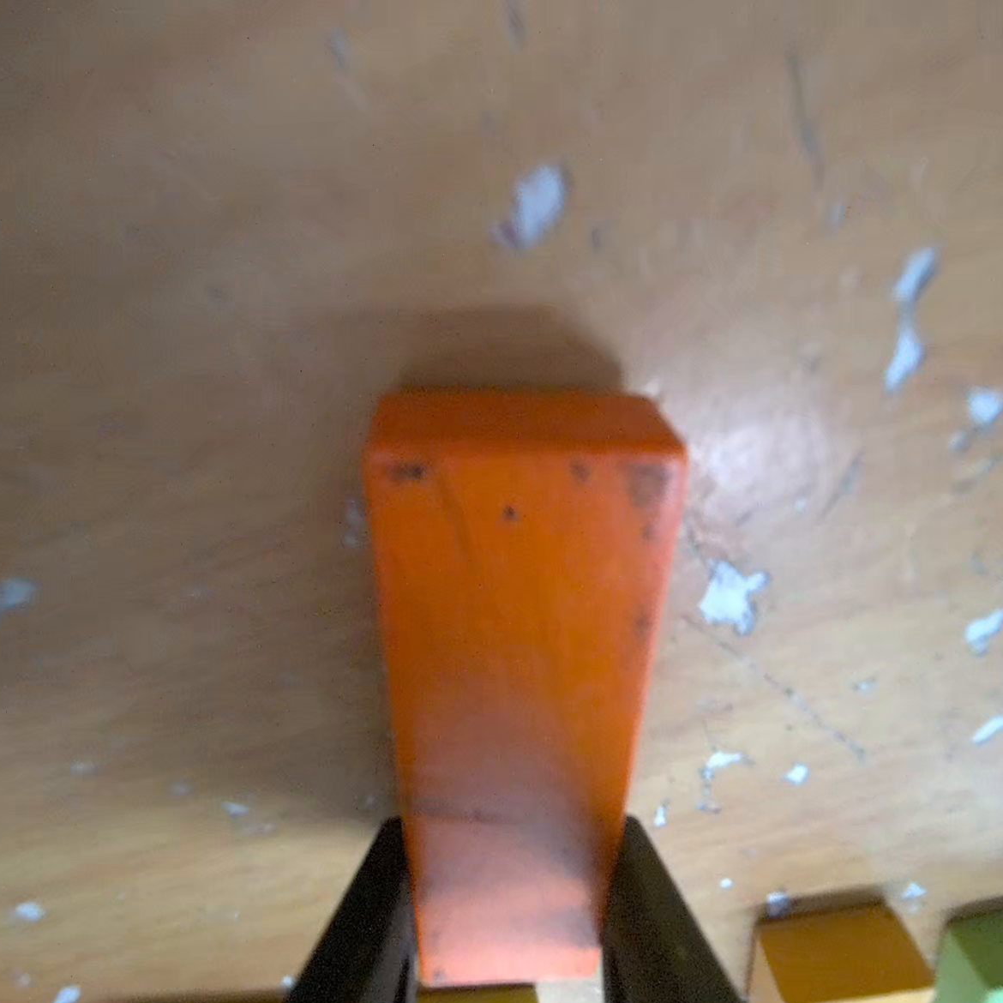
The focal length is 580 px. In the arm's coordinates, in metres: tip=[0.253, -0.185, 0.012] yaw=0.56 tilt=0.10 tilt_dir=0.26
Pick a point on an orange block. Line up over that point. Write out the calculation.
Orange block: pixel (518, 666)
Going straight down, the gripper lands at: (502, 846)
Gap right in the picture: about 0.001 m
Gap up in the picture: about 0.047 m
Picture right, in the arm's axes = (cos(yaw), sin(yaw)) = (cos(0.56), sin(0.56)) = (0.847, 0.531)
Picture up, in the arm's axes = (-sin(yaw), cos(yaw)) = (-0.531, 0.847)
Move = gap right * picture right + gap up * picture up = 0.001 * (0.847, 0.531) + 0.047 * (-0.531, 0.847) = (-0.024, 0.040) m
Goal = tip + move = (0.253, -0.185) + (-0.024, 0.040) = (0.229, -0.145) m
Distance to move = sqrt((-0.024)^2 + 0.040^2) = 0.047 m
Lined up to begin with (within 0.02 m)? 0.047 >= 0.02, so no
